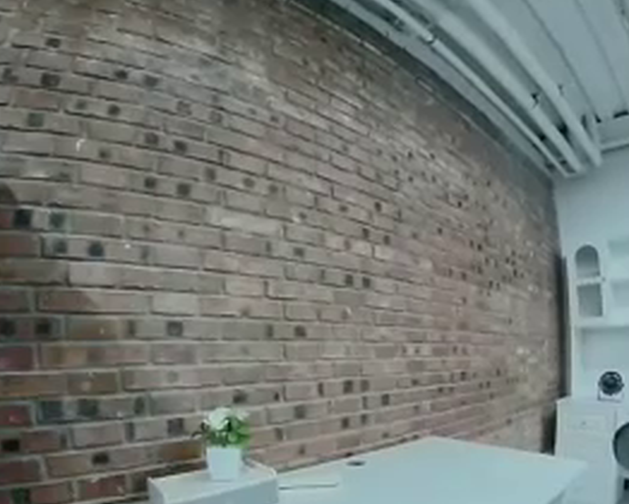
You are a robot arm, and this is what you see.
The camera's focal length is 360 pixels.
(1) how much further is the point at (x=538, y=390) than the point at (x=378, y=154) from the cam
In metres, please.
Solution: Approximately 0.58m.
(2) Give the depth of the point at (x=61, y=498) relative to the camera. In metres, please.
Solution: Maybe 0.55m.
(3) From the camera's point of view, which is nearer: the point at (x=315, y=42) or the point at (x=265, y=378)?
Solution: Pretty sure it's the point at (x=265, y=378).
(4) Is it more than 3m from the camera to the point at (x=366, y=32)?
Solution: no
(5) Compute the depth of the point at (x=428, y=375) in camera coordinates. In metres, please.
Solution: 1.31m.
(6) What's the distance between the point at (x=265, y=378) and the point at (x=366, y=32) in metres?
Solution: Straight line: 1.51m.
